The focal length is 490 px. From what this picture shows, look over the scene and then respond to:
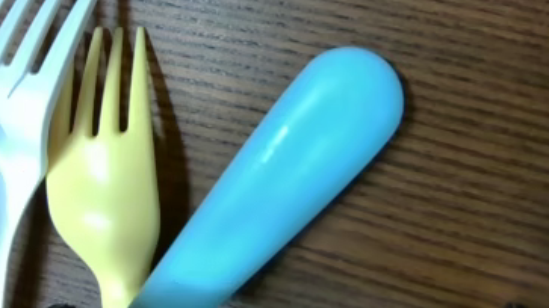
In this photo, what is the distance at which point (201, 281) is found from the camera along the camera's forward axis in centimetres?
10.7

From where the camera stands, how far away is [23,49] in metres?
0.110

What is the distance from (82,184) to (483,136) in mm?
87

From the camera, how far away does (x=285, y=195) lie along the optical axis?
10.0 cm

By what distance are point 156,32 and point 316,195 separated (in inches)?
2.07

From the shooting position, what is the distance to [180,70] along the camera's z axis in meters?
0.113

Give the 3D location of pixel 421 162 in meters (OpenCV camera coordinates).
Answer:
(0.031, 0.002, 0.102)

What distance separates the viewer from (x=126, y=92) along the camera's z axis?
0.114 metres

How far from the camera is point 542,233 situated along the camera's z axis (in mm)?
98

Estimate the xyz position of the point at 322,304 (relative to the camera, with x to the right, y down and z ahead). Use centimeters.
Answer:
(1.1, 3.4, 11.1)

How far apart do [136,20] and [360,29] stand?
0.169 ft

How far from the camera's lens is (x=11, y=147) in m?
0.112

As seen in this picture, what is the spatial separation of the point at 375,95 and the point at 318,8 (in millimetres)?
24

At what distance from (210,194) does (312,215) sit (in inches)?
0.90

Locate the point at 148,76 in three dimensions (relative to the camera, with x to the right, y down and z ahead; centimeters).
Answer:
(-2.9, -1.8, 11.4)

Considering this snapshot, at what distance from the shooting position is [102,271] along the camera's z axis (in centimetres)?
11.3

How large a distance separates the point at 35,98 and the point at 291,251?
6.6 centimetres

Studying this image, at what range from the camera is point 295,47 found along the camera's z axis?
0.106 metres
